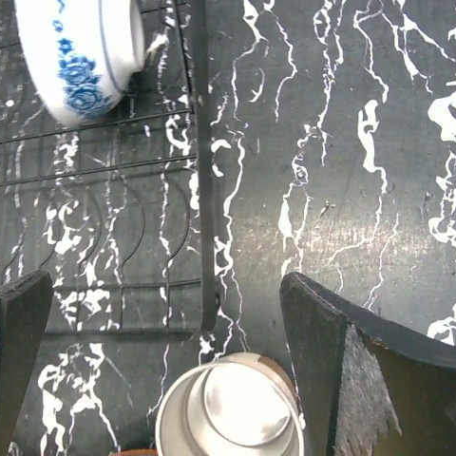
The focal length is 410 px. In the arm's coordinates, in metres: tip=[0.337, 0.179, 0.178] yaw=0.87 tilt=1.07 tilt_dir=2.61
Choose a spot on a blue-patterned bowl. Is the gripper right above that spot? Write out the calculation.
Blue-patterned bowl: pixel (82, 37)
Where the gripper would land: (239, 292)
Gap right in the picture ≈ -0.070 m
Gap up in the picture ≈ 0.150 m
Picture right, in the arm's axes = (cos(yaw), sin(yaw)) = (cos(0.87), sin(0.87)) = (0.645, 0.764)
Picture up, in the arm's axes = (-sin(yaw), cos(yaw)) = (-0.764, 0.645)
Move = gap right * picture right + gap up * picture up = -0.070 * (0.645, 0.764) + 0.150 * (-0.764, 0.645) = (-0.160, 0.043) m
Target = tip + move = (0.337, 0.179) + (-0.160, 0.043) = (0.177, 0.222) m
Distance to move = sqrt((-0.160)^2 + 0.043^2) = 0.166 m
Lined up (within 0.02 m)? 0.166 >= 0.02, so no
